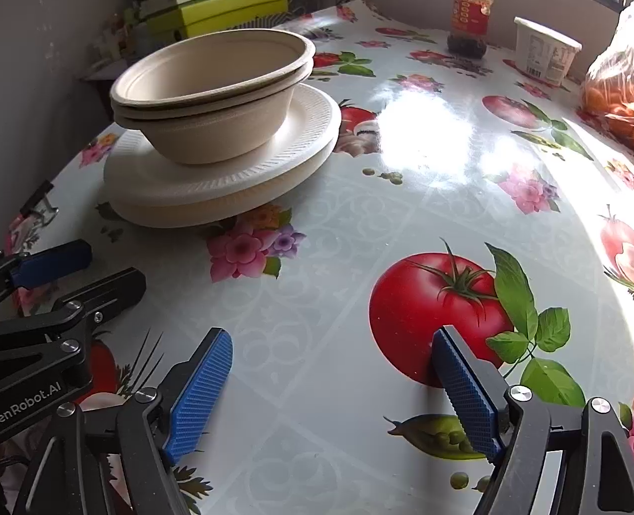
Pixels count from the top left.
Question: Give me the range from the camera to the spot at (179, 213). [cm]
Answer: 14.9 centimeters

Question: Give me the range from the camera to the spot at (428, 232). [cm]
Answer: 15.6 centimeters

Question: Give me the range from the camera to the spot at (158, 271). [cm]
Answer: 15.4 centimeters

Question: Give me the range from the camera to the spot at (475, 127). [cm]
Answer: 22.0 centimeters

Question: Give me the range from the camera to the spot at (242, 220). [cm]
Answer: 17.1 centimeters

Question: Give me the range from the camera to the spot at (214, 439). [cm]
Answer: 10.1 centimeters

